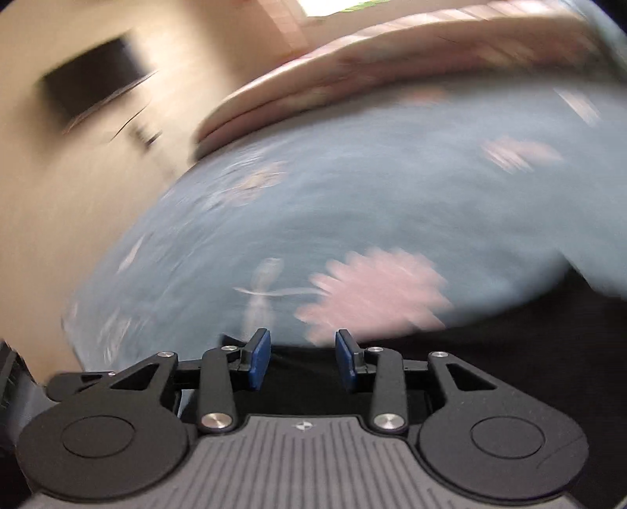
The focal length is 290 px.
depth separation the point at (x=442, y=338) to the point at (x=345, y=82): 62.6 centimeters
the point at (x=442, y=338) → the point at (x=308, y=294) length: 16.2 centimeters
the point at (x=124, y=67) camera depth: 125.3 centimeters
lens-to-point at (x=449, y=269) distance: 25.6 centimeters
3D distance between the point at (x=449, y=269) and the point at (x=124, y=67): 208.3 centimeters
depth reading for the point at (x=76, y=209): 125.3 centimeters
distance camera to the point at (x=533, y=213): 23.7 centimeters
